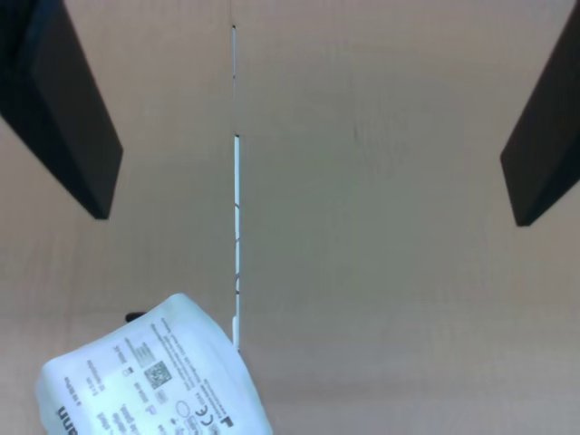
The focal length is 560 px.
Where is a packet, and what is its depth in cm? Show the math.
Position in the image: (154, 380)
Opposite edges: (47, 364), (243, 364)
Span in the image = 243 - 47 = 196 px
True span ~ 7.6 cm
Depth = focal length * true span / span in the image = 560 * 7.6 / 196 = 21.7 cm
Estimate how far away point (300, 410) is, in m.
0.258
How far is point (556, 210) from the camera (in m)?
0.341
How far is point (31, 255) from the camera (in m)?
0.264
